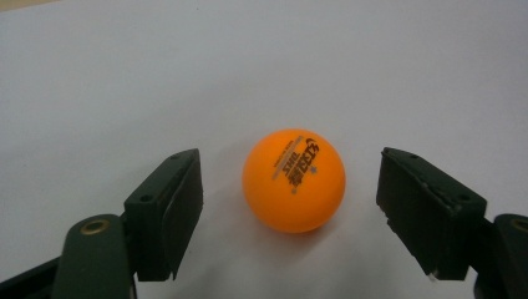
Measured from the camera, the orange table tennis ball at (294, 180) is 8.8 cm away.
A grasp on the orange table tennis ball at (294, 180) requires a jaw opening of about 3.7 cm.
